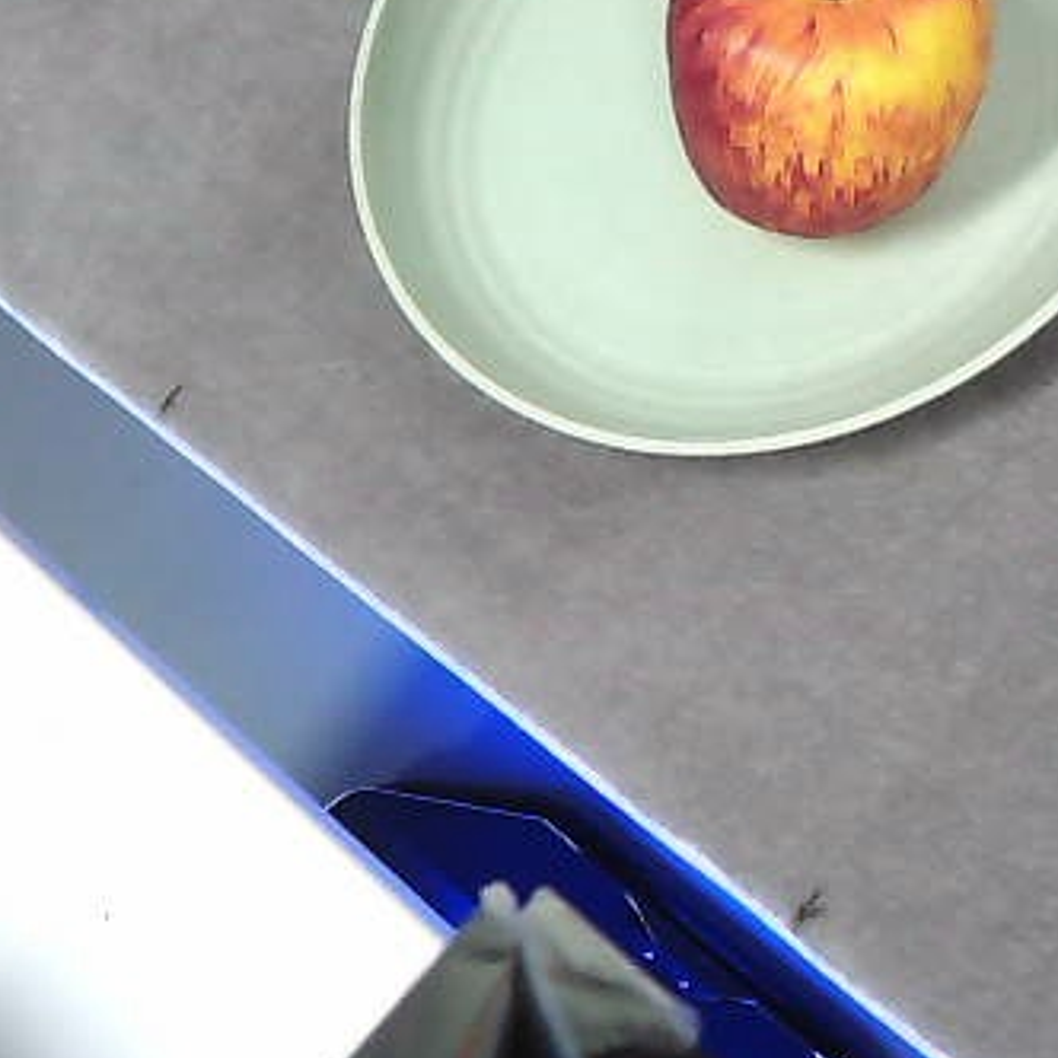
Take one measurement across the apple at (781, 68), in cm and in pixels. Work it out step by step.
Real size ≈ 6.5 cm
Edge pixels: (670, 68), (986, 68)
Apparent size = 986 - 670 = 316 px
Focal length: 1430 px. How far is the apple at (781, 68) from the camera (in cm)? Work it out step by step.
Distance = focal length · real size / apparent size = 1430 · 6.5 / 316 = 29.4 cm
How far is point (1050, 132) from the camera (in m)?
0.340
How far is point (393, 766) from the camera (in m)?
1.189
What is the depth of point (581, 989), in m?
0.111
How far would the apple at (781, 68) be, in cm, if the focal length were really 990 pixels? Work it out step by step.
Distance = focal length · real size / apparent size = 990 · 6.5 / 316 = 20.4 cm
